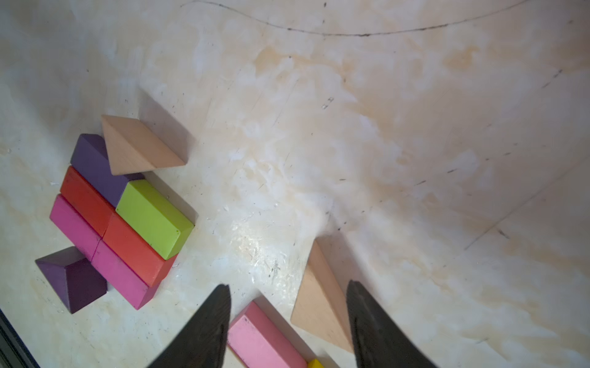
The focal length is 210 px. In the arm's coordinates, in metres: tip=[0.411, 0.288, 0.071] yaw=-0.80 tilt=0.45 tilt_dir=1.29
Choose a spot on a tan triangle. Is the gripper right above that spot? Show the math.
Tan triangle: pixel (319, 302)
Where the gripper would land: (307, 246)
Offset right in the picture: about 0.011 m
Offset up in the picture: about -0.026 m
Picture right, in the arm's axes = (cos(yaw), sin(yaw)) = (cos(-0.80), sin(-0.80)) = (0.697, -0.717)
Picture up, in the arm's axes = (-sin(yaw), cos(yaw)) = (0.717, 0.697)
Move = offset right * picture right + offset up * picture up = 0.011 * (0.697, -0.717) + (-0.026) * (0.717, 0.697) = (-0.011, -0.026) m
Target = tip + move = (0.411, 0.288) + (-0.011, -0.026) = (0.400, 0.262) m
Distance to move = sqrt((-0.011)^2 + (-0.026)^2) = 0.028 m
Lined up (within 0.02 m)? 0.028 >= 0.02, so no
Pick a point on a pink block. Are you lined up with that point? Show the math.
Pink block: pixel (264, 341)
Where the gripper would land: (307, 246)
Offset right in the picture: about -0.028 m
Offset up in the picture: about -0.063 m
Picture right, in the arm's axes = (cos(yaw), sin(yaw)) = (cos(-0.80), sin(-0.80)) = (0.697, -0.717)
Picture up, in the arm's axes = (-sin(yaw), cos(yaw)) = (0.717, 0.697)
Move = offset right * picture right + offset up * picture up = -0.028 * (0.697, -0.717) + (-0.063) * (0.717, 0.697) = (-0.065, -0.024) m
Target = tip + move = (0.411, 0.288) + (-0.065, -0.024) = (0.346, 0.264) m
Distance to move = sqrt((-0.065)^2 + (-0.024)^2) = 0.069 m
Lined up (within 0.02 m)? 0.069 >= 0.02, so no
